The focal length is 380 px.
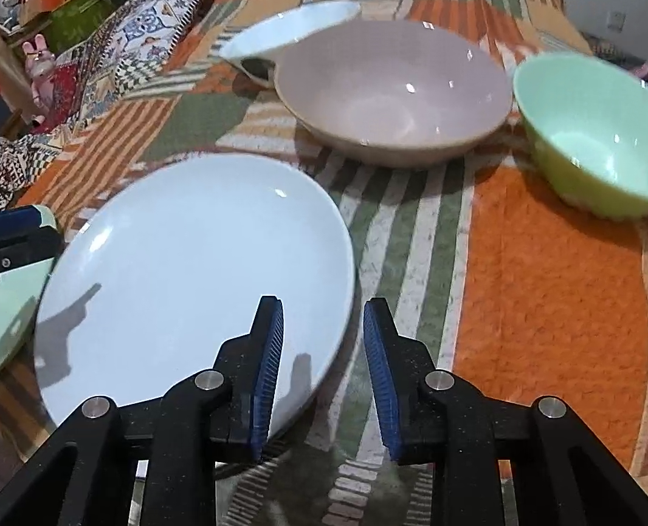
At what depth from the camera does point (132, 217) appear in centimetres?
22.9

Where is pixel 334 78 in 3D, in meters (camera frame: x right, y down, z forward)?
(0.008, -0.141, 0.264)

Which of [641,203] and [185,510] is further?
[641,203]

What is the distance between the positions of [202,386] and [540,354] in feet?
0.491

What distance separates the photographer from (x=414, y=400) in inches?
3.06

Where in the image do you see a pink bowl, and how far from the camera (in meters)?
[394,99], 0.271 meters

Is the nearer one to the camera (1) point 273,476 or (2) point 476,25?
(1) point 273,476

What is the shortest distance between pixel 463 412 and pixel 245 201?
17.8cm

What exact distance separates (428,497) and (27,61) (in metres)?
1.215

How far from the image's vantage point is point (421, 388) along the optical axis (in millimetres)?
78

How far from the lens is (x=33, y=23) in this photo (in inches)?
36.62

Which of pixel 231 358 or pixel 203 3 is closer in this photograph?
pixel 231 358

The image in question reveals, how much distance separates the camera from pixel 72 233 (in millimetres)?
264

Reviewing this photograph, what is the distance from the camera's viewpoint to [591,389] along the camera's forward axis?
0.140 metres

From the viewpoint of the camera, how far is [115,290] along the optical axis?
0.205m

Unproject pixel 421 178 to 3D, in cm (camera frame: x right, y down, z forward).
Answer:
(6.0, -5.1, 22.2)

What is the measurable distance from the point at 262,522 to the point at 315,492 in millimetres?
27

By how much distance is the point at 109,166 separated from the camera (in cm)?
32.9

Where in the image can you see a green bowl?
(610, 132)
